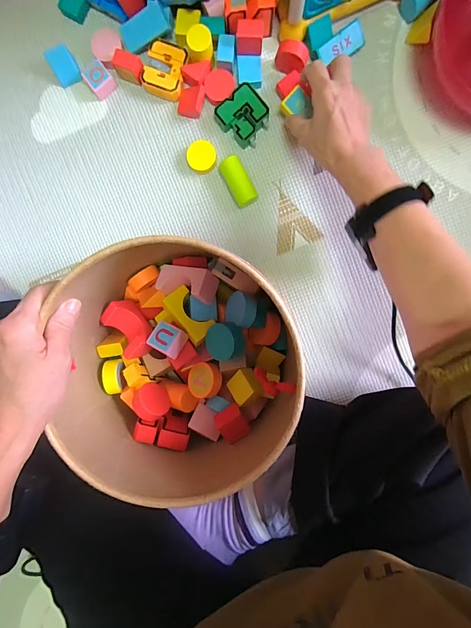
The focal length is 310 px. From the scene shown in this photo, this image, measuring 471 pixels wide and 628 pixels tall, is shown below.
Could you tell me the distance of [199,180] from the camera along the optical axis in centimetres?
43.6

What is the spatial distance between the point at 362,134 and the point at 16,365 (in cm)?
38.2

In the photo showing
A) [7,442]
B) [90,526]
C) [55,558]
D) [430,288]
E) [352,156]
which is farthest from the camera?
[90,526]

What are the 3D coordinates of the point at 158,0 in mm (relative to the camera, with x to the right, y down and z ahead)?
(-94, -383, 382)

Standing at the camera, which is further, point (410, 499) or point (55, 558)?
point (55, 558)

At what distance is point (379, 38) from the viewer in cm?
40.5

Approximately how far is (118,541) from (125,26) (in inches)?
27.26

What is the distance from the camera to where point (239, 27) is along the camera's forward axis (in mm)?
372

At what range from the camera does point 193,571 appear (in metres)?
0.475

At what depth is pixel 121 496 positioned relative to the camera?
26.0 cm

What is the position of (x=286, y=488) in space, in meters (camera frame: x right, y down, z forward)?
(0.065, 0.226, 0.404)

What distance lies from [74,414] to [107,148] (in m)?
0.364

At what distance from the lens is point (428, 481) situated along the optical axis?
1.001 ft

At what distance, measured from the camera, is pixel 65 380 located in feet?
0.826

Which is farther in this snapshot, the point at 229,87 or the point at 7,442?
the point at 229,87

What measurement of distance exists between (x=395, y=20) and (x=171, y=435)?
22.95 inches

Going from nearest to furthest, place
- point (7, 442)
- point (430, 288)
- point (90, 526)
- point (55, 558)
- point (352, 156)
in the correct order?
point (7, 442) < point (430, 288) < point (352, 156) < point (55, 558) < point (90, 526)

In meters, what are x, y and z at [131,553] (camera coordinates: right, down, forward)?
(-0.149, 0.345, 0.449)

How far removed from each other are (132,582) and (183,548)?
0.261 ft

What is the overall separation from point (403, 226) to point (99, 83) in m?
0.428

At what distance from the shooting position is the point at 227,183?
0.424 m

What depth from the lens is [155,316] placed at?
1.255 feet

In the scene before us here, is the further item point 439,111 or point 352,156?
point 439,111
